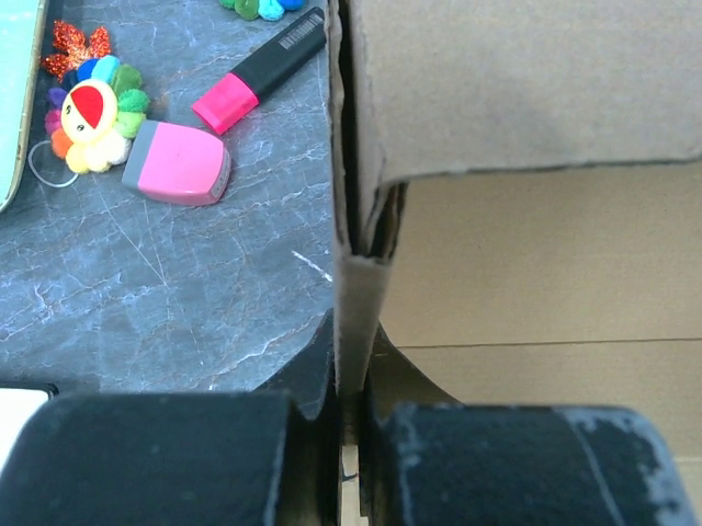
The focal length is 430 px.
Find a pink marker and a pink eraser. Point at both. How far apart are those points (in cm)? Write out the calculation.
Pink marker: pixel (274, 63), depth ≈ 26.2 cm
Pink eraser: pixel (179, 164), depth ≈ 24.0 cm
Gap across the image ≈ 8.4 cm
Depth gap = 26.2 − 24.0 = 2.2 cm
Distance = √(gap across the image² + depth gap²) = √(8.4² + 2.2²) = 8.7 cm
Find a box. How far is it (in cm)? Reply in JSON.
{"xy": [538, 123], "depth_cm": 4.7}
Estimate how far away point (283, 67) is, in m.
0.263
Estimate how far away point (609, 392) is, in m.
0.217
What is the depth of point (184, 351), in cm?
23.7
